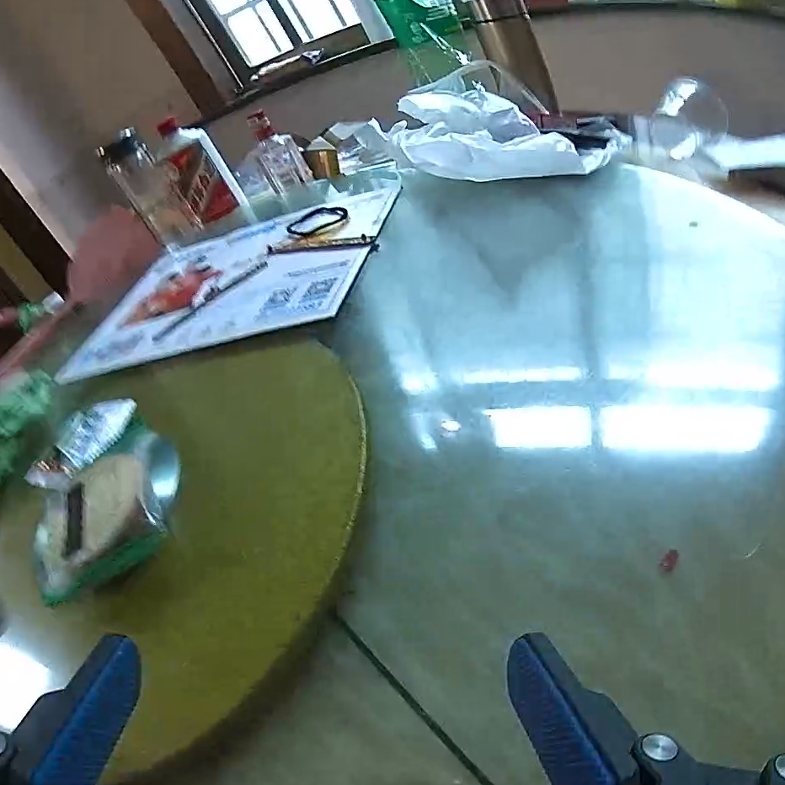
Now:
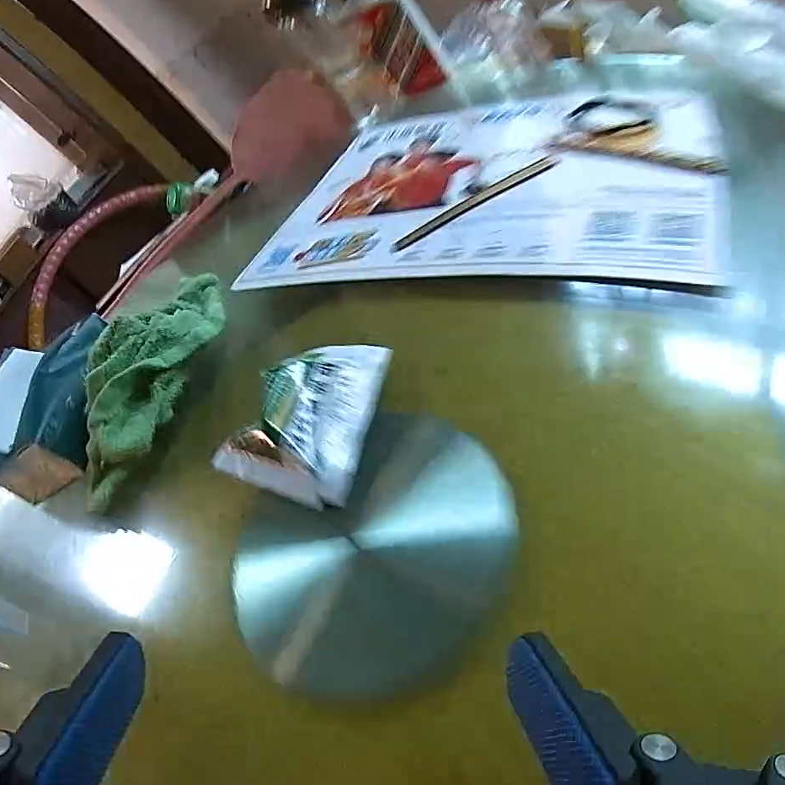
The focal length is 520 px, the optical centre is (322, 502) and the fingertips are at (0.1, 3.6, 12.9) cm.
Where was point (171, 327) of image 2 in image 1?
[10, 407]
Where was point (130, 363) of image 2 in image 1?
out of view
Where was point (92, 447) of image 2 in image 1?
out of view
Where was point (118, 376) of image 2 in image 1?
out of view
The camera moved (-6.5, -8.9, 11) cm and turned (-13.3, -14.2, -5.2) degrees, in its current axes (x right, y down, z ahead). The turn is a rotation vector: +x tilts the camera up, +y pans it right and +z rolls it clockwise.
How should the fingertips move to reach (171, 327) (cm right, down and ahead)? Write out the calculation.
Same point in image 1: (10, 407)
Lens distortion: too large to triangulate
Depth ≈ 30.7 cm
Right of the camera ≈ -9.6 cm
Down from the camera ≈ -11.1 cm
Offset = (right, down, depth) - fingertips = (-9.6, -11.1, 30.7) - (0.1, 3.6, 12.9) = (-9.7, -14.7, 17.8) cm
Would closing now pinch that exact spot? no
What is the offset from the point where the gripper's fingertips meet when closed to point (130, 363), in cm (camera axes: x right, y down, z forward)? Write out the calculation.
Same point in image 1: out of view, so can't triangulate
Depth ≈ 30.4 cm
Right of the camera ≈ -12.1 cm
Down from the camera ≈ -8.8 cm
Offset = (right, down, depth) - fingertips = (-12.1, -8.8, 30.4) - (0.1, 3.6, 12.9) = (-12.2, -12.4, 17.5) cm
Would closing now pinch that exact spot? no
